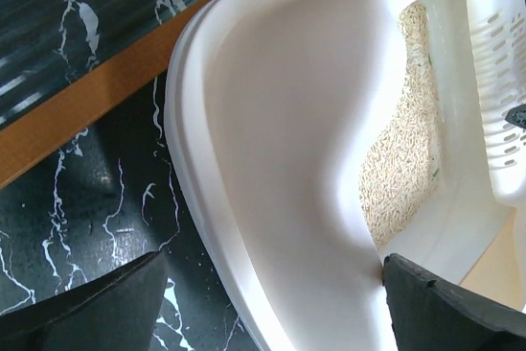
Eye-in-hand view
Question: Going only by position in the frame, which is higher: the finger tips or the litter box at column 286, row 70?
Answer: the litter box at column 286, row 70

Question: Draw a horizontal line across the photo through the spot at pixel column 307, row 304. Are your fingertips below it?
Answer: no

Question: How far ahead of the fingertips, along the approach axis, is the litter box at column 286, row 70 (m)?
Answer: around 0.046 metres

